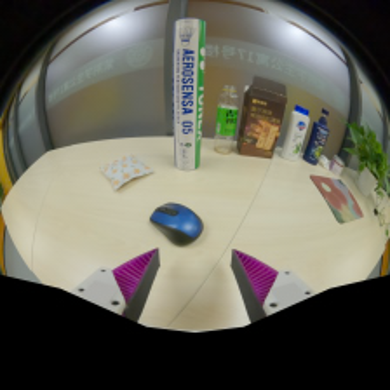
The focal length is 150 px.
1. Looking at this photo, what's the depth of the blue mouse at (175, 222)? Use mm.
About 226 mm
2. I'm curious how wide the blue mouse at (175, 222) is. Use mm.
About 54 mm
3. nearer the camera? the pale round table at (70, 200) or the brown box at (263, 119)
The pale round table
